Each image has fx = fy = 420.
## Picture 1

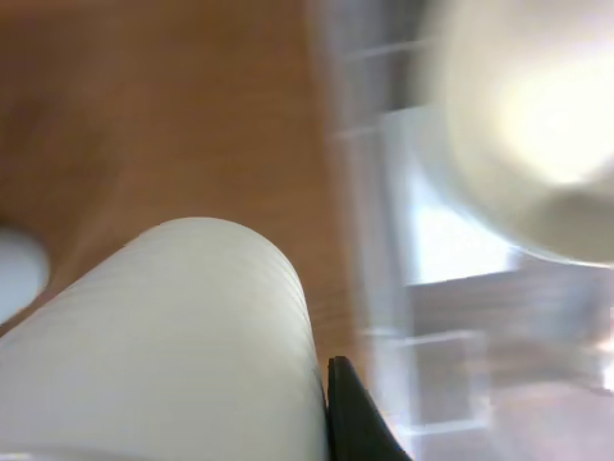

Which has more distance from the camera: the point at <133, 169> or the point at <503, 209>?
Probably the point at <133, 169>.

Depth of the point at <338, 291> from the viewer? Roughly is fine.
12 in from the camera.

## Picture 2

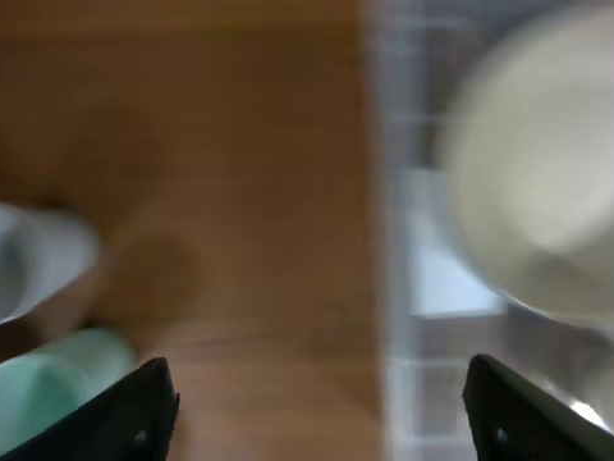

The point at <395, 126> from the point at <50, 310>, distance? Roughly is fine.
My estimate is 13 in.

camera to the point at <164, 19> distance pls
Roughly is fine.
Depth: 13 in.

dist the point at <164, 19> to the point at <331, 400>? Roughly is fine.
Close to 14 in.

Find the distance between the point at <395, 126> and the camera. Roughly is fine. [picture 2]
13 in from the camera.

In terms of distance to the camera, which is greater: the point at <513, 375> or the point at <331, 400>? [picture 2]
The point at <331, 400>.

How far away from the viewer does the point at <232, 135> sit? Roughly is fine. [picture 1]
That's 12 in.

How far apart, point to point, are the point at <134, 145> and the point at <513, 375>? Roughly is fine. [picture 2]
About 13 in apart.

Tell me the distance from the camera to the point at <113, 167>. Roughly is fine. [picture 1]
12 in or so.

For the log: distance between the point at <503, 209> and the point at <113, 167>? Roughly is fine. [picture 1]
The distance is about 11 in.

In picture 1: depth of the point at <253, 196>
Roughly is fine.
12 in.

